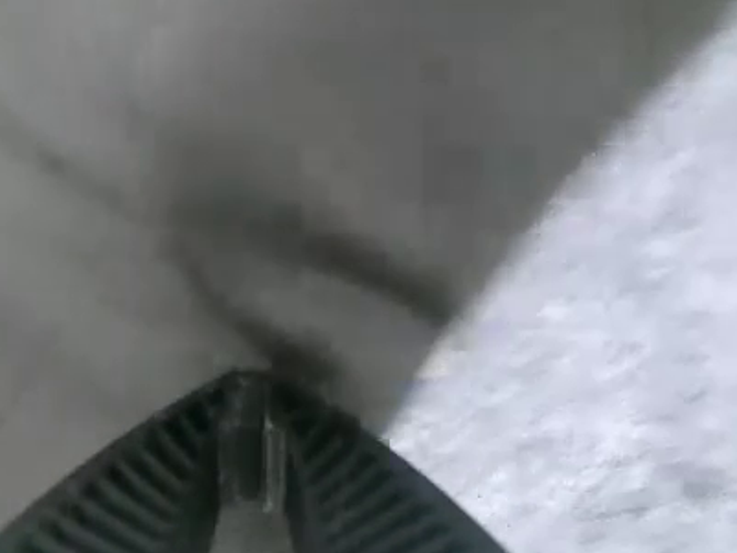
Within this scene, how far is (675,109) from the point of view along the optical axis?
0.20 meters

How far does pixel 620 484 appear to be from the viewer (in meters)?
0.24

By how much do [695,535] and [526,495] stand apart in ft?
0.17

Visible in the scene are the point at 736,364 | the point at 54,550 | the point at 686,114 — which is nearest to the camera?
the point at 54,550

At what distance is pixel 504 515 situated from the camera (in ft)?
0.78

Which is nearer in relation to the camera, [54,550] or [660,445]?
[54,550]

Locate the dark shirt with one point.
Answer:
[83, 63]

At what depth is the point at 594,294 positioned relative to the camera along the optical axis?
0.22 meters

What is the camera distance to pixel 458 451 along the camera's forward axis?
0.23 m

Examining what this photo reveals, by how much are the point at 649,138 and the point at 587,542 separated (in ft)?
0.38

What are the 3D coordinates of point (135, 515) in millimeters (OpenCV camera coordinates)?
(-27, 28, 96)

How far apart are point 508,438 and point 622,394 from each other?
0.03 meters

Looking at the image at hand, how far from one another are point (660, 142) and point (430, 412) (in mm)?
89

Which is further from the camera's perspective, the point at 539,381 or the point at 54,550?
the point at 539,381

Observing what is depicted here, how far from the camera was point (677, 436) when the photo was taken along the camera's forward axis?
0.767ft

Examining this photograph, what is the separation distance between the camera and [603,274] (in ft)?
0.70

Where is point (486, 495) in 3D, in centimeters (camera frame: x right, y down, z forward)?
(3.3, 6.1, 23.5)

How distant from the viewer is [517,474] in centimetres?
23.4
